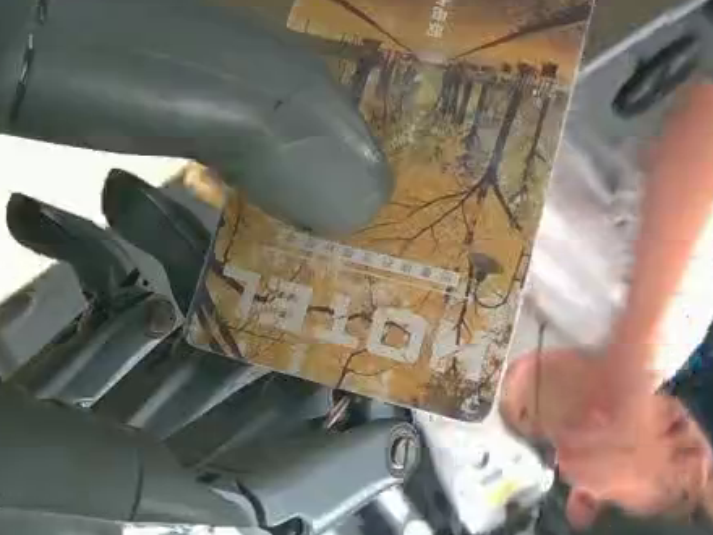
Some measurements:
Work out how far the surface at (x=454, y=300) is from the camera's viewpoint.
About 4.7 in
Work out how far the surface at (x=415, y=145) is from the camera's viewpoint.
About 4.8 in
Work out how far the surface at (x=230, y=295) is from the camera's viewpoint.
About 4.9 in
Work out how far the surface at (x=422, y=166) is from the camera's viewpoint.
About 4.8 in
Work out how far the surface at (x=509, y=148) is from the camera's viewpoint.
About 4.7 in
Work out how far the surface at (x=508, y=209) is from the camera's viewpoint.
About 4.7 in
